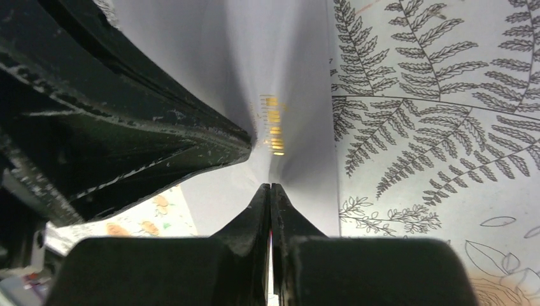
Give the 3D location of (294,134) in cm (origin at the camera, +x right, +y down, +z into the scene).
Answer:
(1.1, -1.1, 13.8)

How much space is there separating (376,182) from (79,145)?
4.92 inches

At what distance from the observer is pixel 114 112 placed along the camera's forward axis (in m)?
0.075

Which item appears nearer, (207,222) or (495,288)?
(495,288)

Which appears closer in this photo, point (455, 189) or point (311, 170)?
point (455, 189)

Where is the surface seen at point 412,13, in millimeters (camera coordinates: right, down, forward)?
(50, -51, 97)

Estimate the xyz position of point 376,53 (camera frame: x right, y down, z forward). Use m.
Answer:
(0.041, -0.040, 0.108)

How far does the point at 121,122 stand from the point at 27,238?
56mm

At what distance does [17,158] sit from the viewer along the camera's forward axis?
0.229 feet

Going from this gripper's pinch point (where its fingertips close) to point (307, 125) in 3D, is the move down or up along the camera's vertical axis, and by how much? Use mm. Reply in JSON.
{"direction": "up", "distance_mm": 33}

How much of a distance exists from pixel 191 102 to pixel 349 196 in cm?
9.1

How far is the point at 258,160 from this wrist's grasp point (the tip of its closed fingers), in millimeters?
18

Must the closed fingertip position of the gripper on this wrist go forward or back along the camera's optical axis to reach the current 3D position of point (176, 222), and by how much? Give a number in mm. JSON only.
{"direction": "forward", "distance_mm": 71}

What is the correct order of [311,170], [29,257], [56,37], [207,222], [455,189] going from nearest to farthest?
[56,37]
[29,257]
[455,189]
[311,170]
[207,222]

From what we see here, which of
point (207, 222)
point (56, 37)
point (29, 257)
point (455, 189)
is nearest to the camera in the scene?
point (56, 37)

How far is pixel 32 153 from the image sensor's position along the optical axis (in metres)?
0.073

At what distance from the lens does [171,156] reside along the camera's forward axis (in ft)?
0.372

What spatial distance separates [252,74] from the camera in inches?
5.21

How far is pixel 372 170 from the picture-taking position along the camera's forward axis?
132mm

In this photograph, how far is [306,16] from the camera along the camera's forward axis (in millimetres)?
111

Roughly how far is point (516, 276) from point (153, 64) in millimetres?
187

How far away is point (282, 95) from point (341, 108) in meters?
0.028

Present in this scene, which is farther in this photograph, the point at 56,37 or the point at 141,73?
the point at 141,73

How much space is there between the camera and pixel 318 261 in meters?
0.032

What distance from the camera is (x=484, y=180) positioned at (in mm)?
114

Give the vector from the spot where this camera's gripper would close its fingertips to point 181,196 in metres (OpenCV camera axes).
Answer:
(-0.066, 0.011, 0.052)

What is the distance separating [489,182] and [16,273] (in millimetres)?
179
